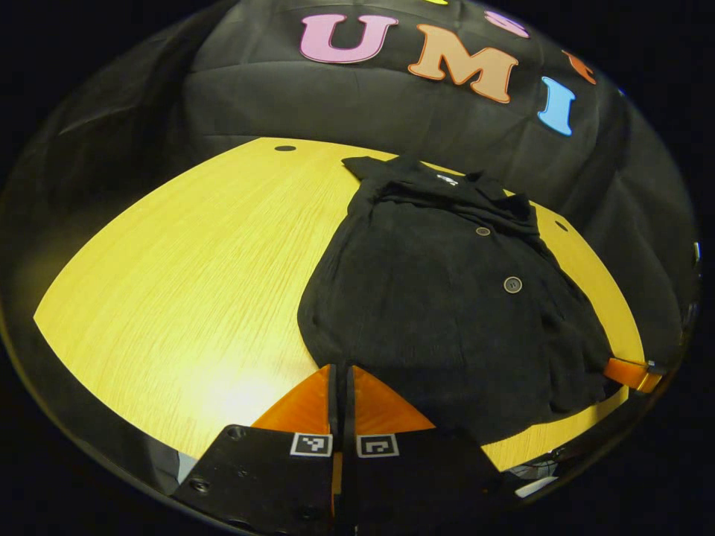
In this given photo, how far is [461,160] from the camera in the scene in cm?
62.8

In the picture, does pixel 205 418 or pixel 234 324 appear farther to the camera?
pixel 234 324

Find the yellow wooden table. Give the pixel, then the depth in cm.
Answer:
[188, 283], 17.0 cm

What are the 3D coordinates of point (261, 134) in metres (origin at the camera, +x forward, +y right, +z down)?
(0.601, -0.304, -0.494)

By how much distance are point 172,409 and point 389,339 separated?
17.2cm

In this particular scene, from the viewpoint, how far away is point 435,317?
0.623ft

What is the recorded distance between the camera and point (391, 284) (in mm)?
211

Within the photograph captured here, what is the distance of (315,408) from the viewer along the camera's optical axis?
90 mm

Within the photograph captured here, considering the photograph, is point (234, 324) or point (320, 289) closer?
point (234, 324)

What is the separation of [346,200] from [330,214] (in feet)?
0.169

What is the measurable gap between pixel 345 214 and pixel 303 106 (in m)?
0.550

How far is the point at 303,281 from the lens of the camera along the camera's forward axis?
7.92 inches

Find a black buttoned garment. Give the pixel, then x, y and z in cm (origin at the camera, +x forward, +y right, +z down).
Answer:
(450, 298), at (21.0, 8.9, 3.2)

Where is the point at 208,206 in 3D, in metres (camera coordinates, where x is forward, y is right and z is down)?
(0.259, -0.197, -0.094)

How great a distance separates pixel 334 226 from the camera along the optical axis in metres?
0.270

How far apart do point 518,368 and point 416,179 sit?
37.8 centimetres

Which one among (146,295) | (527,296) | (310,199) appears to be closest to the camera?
(146,295)

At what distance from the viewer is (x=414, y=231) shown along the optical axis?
27.7 centimetres

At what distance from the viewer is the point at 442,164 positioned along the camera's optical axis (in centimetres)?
65.5
